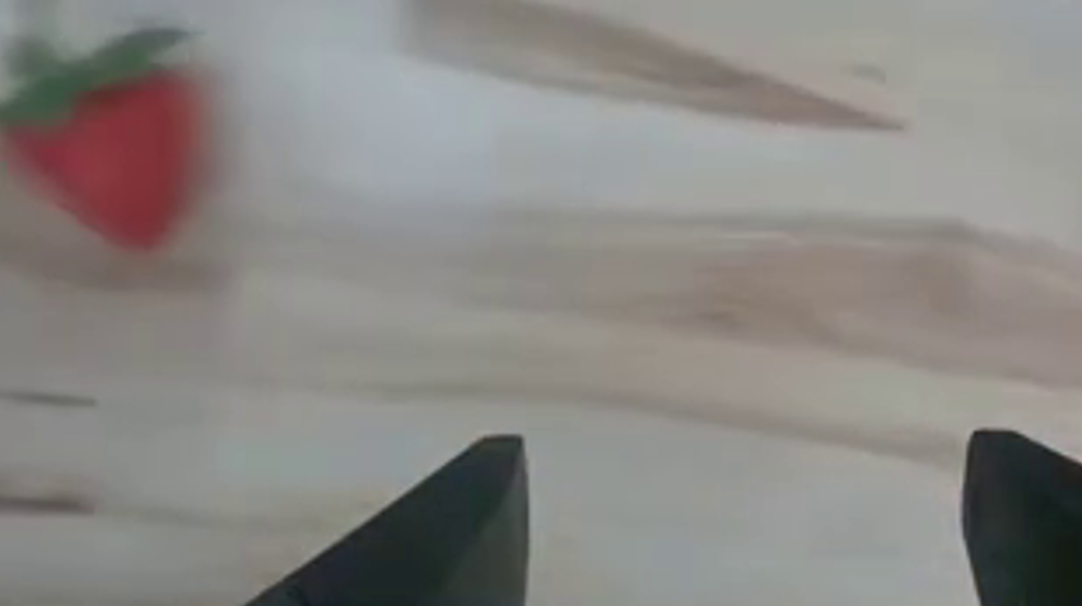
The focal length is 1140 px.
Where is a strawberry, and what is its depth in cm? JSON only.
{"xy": [106, 141], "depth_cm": 20.0}
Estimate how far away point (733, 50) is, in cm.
23.6
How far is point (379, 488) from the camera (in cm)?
22.7
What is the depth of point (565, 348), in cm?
23.1
